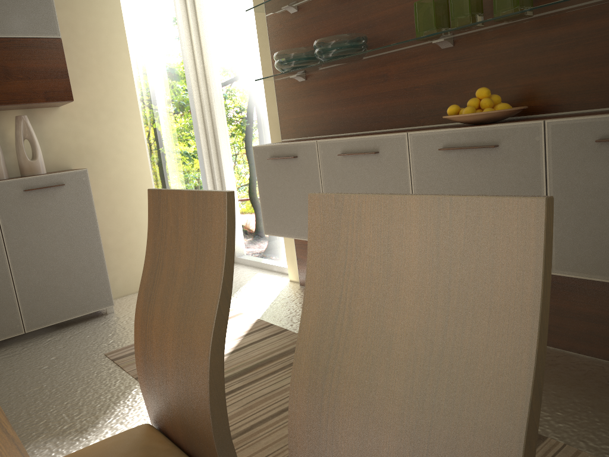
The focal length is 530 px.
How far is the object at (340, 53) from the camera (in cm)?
279.2
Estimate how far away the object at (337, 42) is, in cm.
278.4
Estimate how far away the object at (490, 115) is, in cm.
220.9
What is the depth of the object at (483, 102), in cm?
220.7
